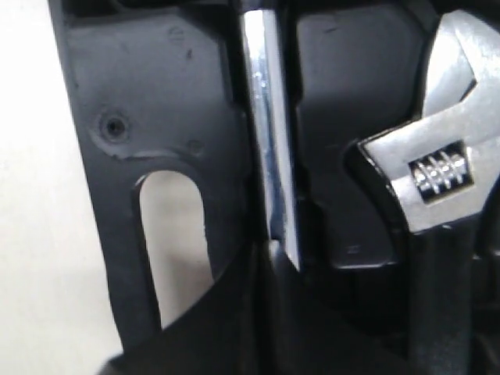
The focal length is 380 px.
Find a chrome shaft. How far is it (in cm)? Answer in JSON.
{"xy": [265, 141], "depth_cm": 11.5}
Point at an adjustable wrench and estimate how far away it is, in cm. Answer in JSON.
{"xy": [437, 156], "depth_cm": 11.0}
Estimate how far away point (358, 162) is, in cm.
11.5
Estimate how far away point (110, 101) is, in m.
0.115
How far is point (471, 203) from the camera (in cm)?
11.3
